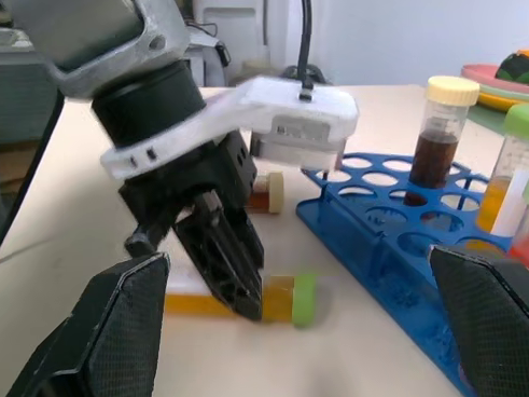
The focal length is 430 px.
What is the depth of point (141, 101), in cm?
18.2
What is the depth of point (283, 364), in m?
0.225
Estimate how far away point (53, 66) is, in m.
0.172
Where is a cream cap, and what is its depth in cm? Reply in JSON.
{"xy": [276, 193], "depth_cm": 34.8}
